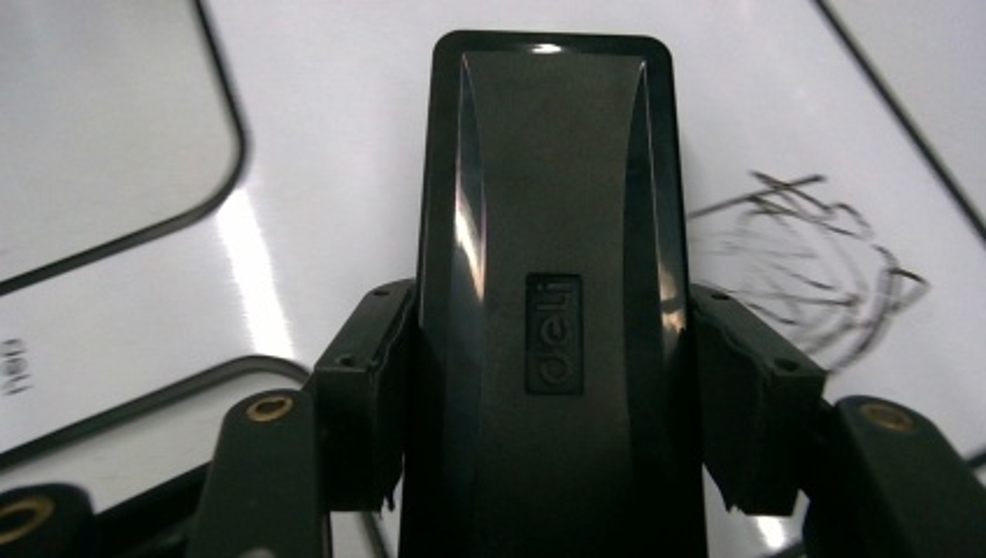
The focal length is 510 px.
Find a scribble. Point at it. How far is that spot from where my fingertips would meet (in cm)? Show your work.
Where the fingertips would meet: at (532, 308), depth ≈ 11.2 cm
Scribble: at (784, 249), depth ≈ 12.2 cm
Forward = object depth - fingertip depth = 12.2 - 11.2 = 1.0 cm
Right of the fingertips ≈ 6.2 cm
Down from the fingertips ≈ -1.4 cm
Distance = √(forward² + right² + down²) = √(1.0² + 6.2² + (-1.4)²) = 6.4 cm
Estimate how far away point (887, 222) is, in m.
0.12
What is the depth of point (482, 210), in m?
0.08
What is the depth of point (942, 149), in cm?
13.4
